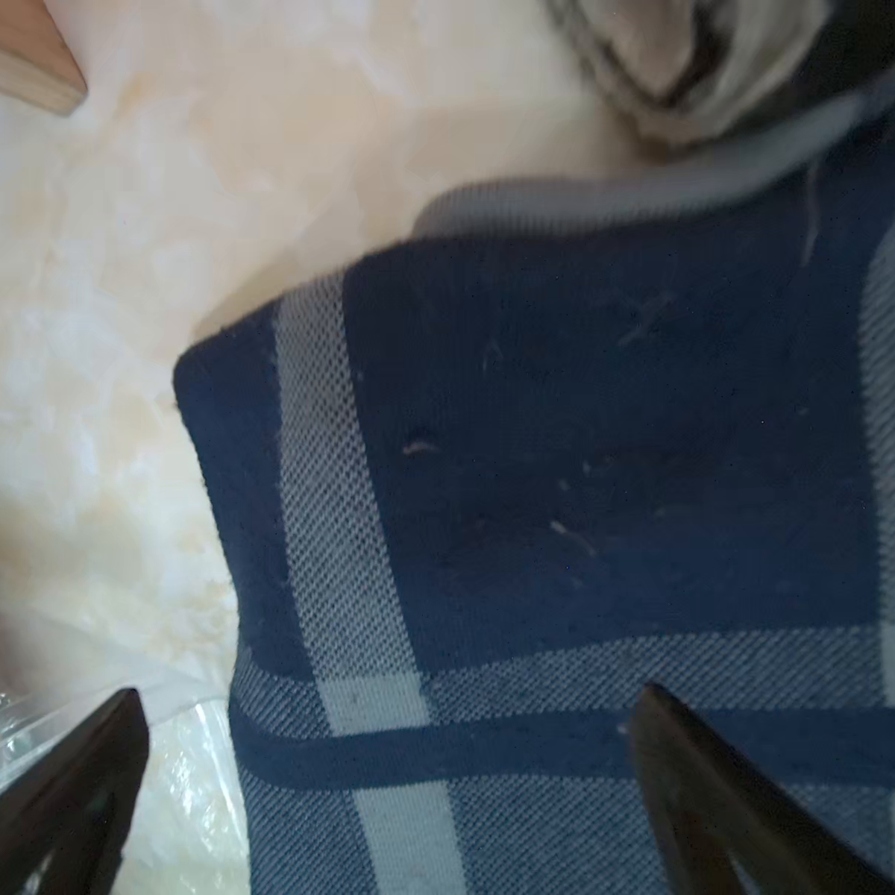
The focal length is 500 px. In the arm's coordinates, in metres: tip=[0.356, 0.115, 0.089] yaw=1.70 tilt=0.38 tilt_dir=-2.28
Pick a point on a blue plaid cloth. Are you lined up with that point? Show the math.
Blue plaid cloth: pixel (615, 442)
Where the gripper would land: (424, 610)
Error right in the picture ≈ 0.046 m
Error up in the picture ≈ 0.043 m
Picture right, in the arm's axes = (cos(yaw), sin(yaw)) = (cos(1.70), sin(1.70)) = (-0.129, 0.992)
Picture up, in the arm's axes = (-sin(yaw), cos(yaw)) = (-0.992, -0.129)
Move = error right × picture right + error up × picture up = 0.046 × (-0.129, 0.992) + 0.043 × (-0.992, -0.129) = (-0.049, 0.040) m
New position = tip + move = (0.356, 0.115) + (-0.049, 0.040) = (0.307, 0.155) m
Length of the move = √((-0.049)² + 0.040²) = 0.063 m
Lined up (within 0.02 m)? 0.063 ≥ 0.02, so no
